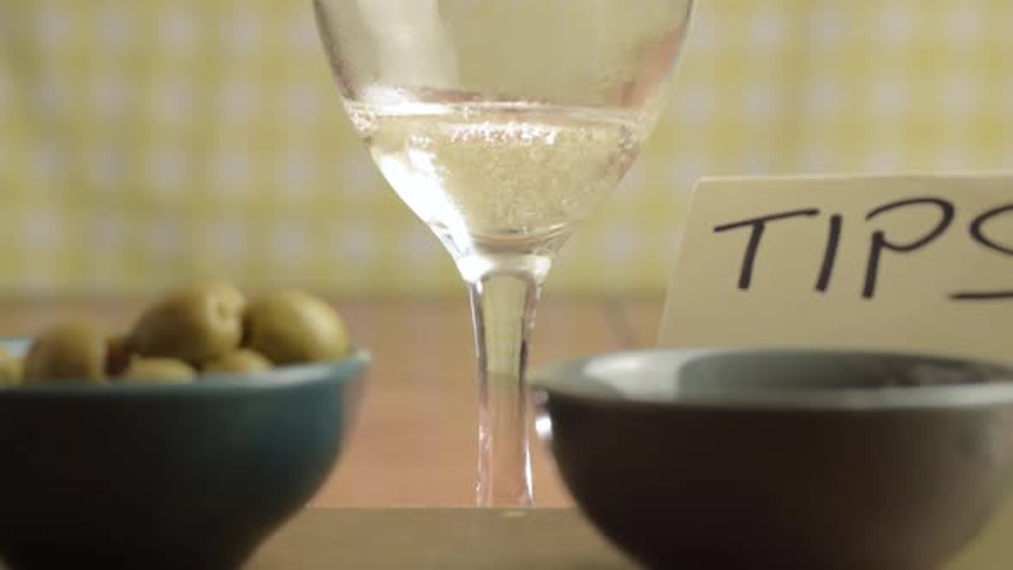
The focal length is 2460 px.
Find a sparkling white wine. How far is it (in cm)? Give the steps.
Location: (498, 162)
Edges: (375, 158), (625, 169)
Span in the image = √((625 - 375)² + (169 - 158)²) = 250 px
Physical span ≈ 5.5 cm
Depth = focal length · physical span / span in the image = 2460 · 5.5 / 250 = 54.1 cm
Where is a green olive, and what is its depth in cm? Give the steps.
Location: (191, 323)
Edges: (131, 344), (242, 308)
Span in the image = √((242 - 131)² + (344 - 308)²) = 117 px
Physical span ≈ 2.0 cm
Depth = focal length · physical span / span in the image = 2460 · 2.0 / 117 = 42.1 cm
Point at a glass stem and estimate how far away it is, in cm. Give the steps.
Location: (503, 385)
Edges: (503, 273), (503, 505)
Span in the image = 505 - 273 = 232 px
Physical span ≈ 5.2 cm
Depth = focal length · physical span / span in the image = 2460 · 5.2 / 232 = 55.1 cm
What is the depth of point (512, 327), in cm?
54.9
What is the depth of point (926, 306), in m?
0.531
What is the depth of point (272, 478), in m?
0.412
